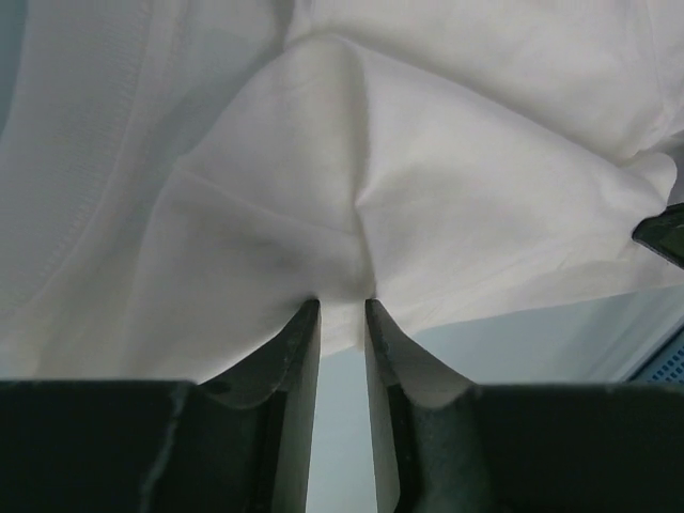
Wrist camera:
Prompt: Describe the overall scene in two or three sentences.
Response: Two dark gripper fingers reach in from the bottom of the view, with a gap between their tips. Beyond them, rumpled white fabric lies over a pale, smooth surface. A small dark object and a patch of blue with a dotted texture are partly visible at the right edge.

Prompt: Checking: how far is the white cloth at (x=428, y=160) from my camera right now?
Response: around 13.6 cm

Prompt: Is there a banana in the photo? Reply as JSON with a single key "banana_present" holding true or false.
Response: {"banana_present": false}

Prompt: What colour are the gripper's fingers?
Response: The gripper's fingers are black or very dark grey.

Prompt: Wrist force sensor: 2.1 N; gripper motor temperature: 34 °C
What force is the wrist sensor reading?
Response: 2.1 N

